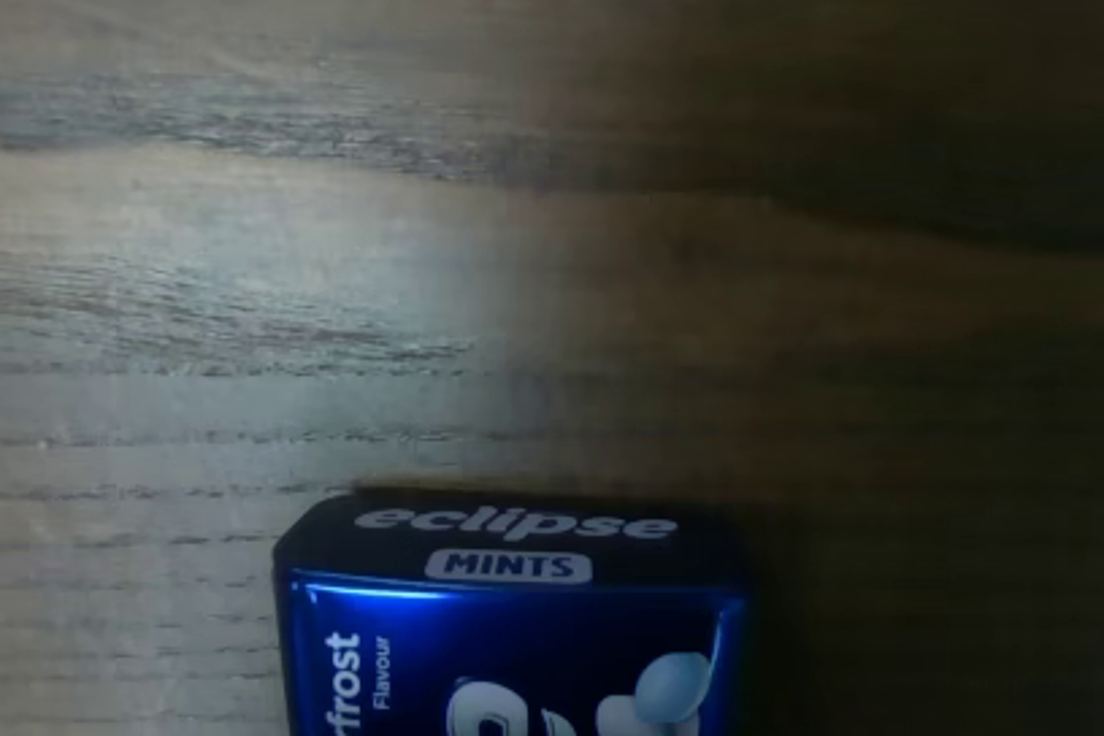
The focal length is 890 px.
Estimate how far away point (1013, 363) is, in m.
0.086
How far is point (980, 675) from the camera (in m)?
0.095
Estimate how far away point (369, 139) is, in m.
0.083
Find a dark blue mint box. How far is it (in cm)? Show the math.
Pixel: (510, 626)
Endpoints: (293, 726), (726, 726)
Size in pixels = 726 − 293 = 433 px
True size ≈ 3.5 cm
Distance = focal length × true size ÷ size in pixels = 890 × 3.5 ÷ 433 = 7.2 cm
